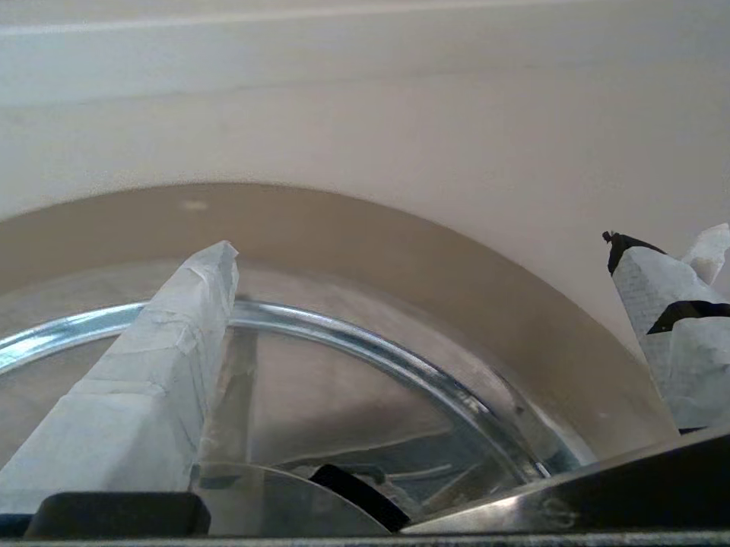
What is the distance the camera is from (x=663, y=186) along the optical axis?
0.161 meters

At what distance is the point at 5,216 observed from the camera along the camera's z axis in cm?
14.5

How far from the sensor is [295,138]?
15.9cm

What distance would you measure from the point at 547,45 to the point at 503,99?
2.4 centimetres

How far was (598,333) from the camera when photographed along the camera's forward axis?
140 mm

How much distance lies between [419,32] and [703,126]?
10.9cm

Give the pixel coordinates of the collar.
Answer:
(427, 251)

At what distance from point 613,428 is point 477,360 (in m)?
0.041

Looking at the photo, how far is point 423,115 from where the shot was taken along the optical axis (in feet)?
0.539

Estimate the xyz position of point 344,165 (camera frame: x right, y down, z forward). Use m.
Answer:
(-0.006, -0.034, 0.156)

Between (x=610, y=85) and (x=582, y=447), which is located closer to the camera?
(x=582, y=447)

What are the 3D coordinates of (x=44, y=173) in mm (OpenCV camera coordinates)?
(-96, -30, 151)

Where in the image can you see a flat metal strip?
[655, 479]

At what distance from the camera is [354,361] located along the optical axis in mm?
133

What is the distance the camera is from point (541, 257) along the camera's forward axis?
0.148m

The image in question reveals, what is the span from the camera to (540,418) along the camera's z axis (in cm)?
12.9

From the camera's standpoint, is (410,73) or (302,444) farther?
(410,73)

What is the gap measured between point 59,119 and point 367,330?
11.9 centimetres
